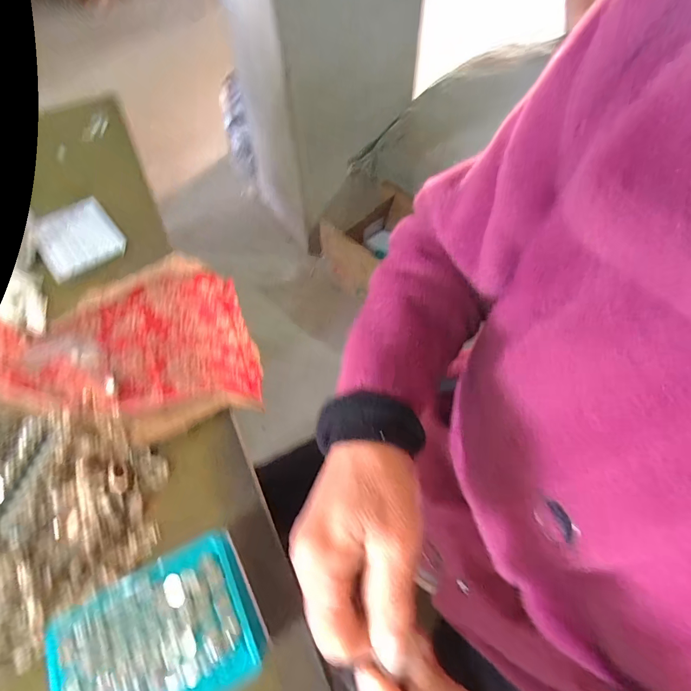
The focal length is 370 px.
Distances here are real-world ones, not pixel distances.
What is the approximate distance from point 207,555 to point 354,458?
173 mm

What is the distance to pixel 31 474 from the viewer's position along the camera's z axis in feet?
1.02

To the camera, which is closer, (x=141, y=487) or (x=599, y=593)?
(x=599, y=593)

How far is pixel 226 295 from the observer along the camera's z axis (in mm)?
507

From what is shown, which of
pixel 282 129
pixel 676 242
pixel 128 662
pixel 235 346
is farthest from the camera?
pixel 282 129

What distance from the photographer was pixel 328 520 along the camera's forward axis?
0.19 m

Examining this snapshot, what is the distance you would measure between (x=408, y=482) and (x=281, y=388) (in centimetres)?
126.7

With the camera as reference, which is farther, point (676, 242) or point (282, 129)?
point (282, 129)

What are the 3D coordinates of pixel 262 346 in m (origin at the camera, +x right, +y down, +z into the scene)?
(-0.305, 0.003, 1.379)

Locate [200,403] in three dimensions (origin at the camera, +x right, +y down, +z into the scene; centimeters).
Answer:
(-15.2, 6.1, 39.3)

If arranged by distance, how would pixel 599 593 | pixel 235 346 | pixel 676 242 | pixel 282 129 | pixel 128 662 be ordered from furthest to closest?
pixel 282 129 > pixel 235 346 > pixel 128 662 > pixel 599 593 > pixel 676 242

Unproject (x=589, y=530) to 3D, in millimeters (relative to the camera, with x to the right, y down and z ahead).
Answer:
(134, 102, 206)

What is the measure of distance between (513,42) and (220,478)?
131.6 cm

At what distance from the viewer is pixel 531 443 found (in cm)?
23.4

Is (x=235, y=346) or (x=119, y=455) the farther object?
(x=235, y=346)

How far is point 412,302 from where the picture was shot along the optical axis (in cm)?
28.1

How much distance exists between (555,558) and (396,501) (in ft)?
0.39

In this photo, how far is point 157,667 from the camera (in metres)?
0.26

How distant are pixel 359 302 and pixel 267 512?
995 millimetres

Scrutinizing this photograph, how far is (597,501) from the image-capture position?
0.20m

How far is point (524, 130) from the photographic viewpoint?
0.704 feet

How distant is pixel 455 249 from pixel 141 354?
0.37 meters

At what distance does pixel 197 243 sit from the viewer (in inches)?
63.65
